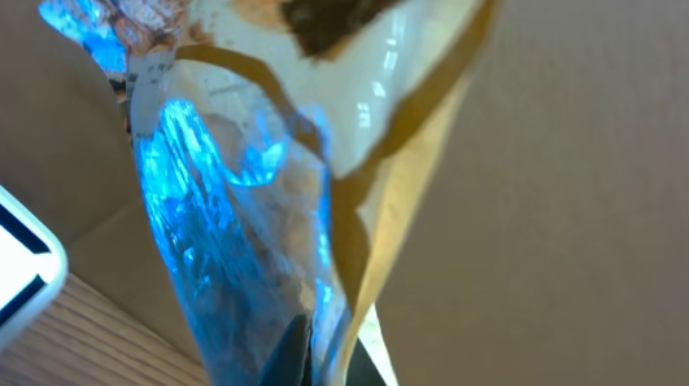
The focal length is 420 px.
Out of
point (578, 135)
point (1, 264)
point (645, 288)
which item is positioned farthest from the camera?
point (645, 288)

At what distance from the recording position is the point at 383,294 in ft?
1.036

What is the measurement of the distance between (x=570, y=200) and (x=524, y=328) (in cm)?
11.8

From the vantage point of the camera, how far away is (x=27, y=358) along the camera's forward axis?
9.60 inches

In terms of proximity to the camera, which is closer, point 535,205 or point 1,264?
point 1,264

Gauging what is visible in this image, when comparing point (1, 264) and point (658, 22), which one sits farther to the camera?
point (658, 22)

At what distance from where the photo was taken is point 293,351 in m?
0.074

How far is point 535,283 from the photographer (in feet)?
1.012

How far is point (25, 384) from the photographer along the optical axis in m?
0.237

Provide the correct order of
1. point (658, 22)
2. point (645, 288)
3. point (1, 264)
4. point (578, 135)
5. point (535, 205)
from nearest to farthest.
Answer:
point (1, 264)
point (658, 22)
point (578, 135)
point (535, 205)
point (645, 288)

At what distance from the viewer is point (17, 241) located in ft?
0.614

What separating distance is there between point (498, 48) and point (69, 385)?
0.324m

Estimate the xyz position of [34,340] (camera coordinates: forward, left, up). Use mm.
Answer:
(252, 194, -92)

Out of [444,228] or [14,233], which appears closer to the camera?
[14,233]

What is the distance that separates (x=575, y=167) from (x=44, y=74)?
31.0 centimetres

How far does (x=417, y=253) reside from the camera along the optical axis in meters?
0.294

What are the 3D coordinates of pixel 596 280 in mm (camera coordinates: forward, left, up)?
(308, -177, -62)

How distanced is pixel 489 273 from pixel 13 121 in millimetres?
320

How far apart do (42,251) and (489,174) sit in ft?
0.808

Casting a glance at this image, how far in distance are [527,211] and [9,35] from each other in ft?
1.032

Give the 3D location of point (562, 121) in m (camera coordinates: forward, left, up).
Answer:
(0.243, -0.123, 0.041)

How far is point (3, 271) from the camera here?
0.594 ft

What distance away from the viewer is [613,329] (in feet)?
1.094
